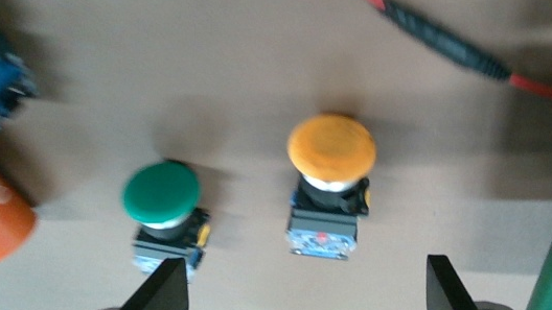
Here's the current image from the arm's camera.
1. If y counts upward from the bottom of the image, does max(y of the yellow button located at (329, 148), y of the orange cylinder located at (16, 217)) equal the y of the yellow button located at (329, 148)?
Yes.
2. If I'm looking into the lens and want the orange cylinder located at (16, 217) moved next to the green-capped button located at (162, 191), do I move it to my right or left?
Left.
3. If I tell you to grab whichever is farther left in the image, which do you take, the green-capped button located at (162, 191) or the yellow button located at (329, 148)?
The green-capped button.
4. Rotate the picture 270 degrees clockwise. Does the yellow button located at (329, 148) end up below or above the orange cylinder located at (16, 217)?
Above.
